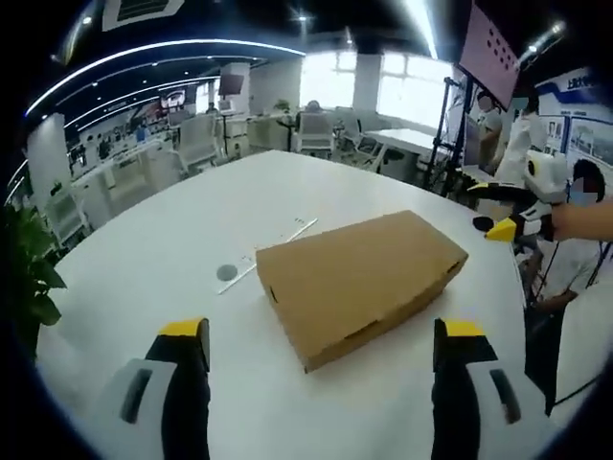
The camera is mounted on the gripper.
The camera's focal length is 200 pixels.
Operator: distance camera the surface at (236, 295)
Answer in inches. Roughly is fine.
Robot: Looks like 12 in.
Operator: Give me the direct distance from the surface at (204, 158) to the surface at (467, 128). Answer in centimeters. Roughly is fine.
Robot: 236 cm
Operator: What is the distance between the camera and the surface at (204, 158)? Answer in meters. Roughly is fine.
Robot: Somewhere near 1.92 m.
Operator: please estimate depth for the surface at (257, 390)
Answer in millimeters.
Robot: It's 187 mm away.
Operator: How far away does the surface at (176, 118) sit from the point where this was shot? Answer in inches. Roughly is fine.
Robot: Looks like 82 in.
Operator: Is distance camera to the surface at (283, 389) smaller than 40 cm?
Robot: Yes.
